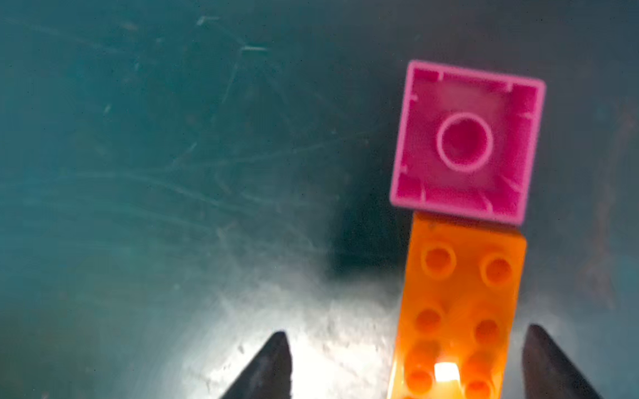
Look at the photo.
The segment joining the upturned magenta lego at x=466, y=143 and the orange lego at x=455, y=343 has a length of 53 mm.
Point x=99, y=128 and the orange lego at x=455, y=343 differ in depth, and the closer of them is the orange lego at x=455, y=343.
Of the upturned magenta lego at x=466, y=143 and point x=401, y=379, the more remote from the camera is point x=401, y=379.
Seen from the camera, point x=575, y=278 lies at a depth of 104 mm.
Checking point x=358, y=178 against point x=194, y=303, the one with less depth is point x=358, y=178.
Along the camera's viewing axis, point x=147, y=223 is 130 mm out.
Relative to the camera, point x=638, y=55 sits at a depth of 85 mm.
